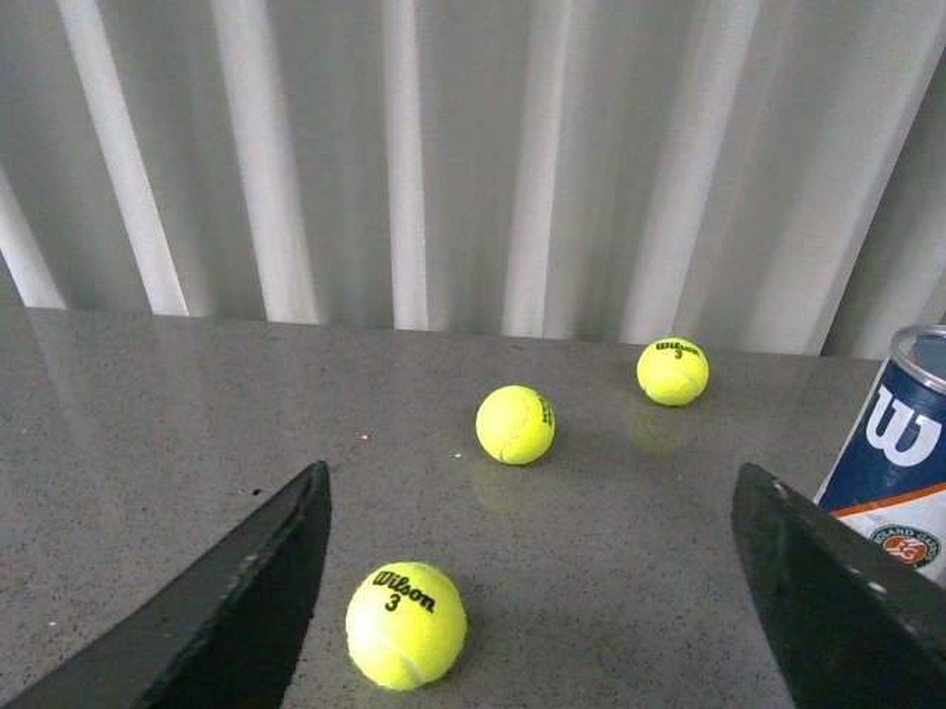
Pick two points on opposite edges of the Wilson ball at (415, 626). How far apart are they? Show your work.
Real size ≈ 6.9 cm
Edge pixels: (345, 626), (467, 626)
Size in the image = 467 - 345 = 122 px
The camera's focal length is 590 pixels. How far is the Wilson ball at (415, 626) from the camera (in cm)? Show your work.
Distance = focal length · real size / size in the image = 590 · 6.9 / 122 = 33.4 cm
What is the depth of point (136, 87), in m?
0.572
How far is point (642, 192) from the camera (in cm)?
63.2
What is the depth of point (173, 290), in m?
0.700
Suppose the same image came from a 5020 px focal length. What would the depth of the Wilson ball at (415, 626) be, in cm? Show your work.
Distance = focal length · real size / size in the image = 5020 · 6.9 / 122 = 283.9 cm
